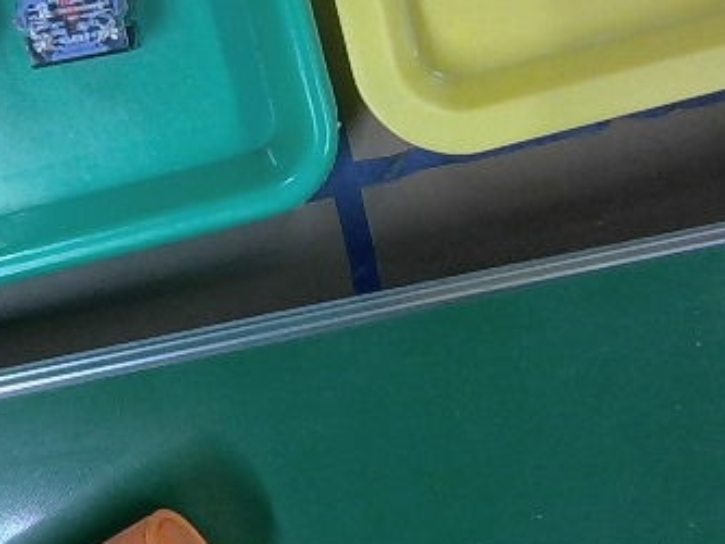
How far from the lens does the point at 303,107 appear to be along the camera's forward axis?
336mm

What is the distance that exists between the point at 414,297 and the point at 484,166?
0.075 m

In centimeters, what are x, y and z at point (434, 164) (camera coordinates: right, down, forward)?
(2.6, -3.9, 36.4)

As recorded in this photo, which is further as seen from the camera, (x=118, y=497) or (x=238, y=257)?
(x=238, y=257)

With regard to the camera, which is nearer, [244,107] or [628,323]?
[628,323]

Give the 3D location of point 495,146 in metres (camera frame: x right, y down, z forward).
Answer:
(0.043, -0.041, 0.334)

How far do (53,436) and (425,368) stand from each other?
0.117 meters

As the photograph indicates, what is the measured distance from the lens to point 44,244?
0.340 metres

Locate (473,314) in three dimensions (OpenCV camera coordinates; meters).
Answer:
(0.033, 0.013, 0.306)

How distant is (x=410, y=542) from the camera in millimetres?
321

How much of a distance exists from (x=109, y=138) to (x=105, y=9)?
52 millimetres

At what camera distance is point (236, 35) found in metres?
0.348

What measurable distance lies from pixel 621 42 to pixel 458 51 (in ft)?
0.183

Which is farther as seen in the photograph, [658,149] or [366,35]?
[658,149]

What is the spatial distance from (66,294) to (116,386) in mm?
75

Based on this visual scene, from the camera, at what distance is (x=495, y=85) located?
0.344m

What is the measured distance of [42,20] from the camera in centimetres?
31.6

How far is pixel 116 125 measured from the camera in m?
0.354

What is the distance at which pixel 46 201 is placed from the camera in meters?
0.359

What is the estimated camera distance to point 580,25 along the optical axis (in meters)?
0.353

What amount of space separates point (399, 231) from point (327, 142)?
0.050 m
